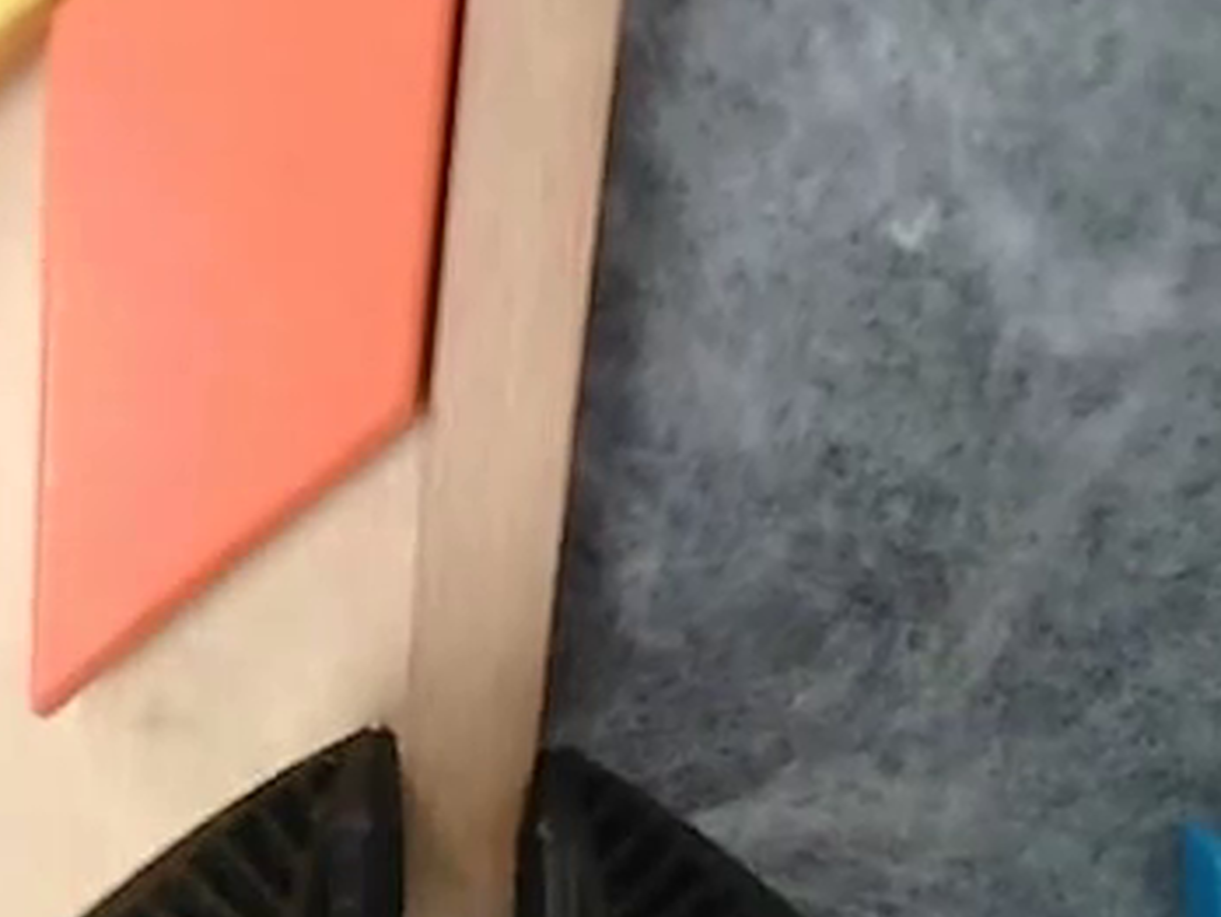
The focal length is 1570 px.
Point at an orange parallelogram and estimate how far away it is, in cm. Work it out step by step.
Pixel: (253, 61)
Edge pixels: (46, 186), (437, 222)
Size in the image = sqrt((437 - 46)^2 + (222 - 186)^2) = 393 px
Actual size ≈ 2.7 cm
Distance = focal length * actual size / size in the image = 1570 * 2.7 / 393 = 10.8 cm
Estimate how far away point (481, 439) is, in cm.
11.5
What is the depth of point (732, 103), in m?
0.113
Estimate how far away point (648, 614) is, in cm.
12.3
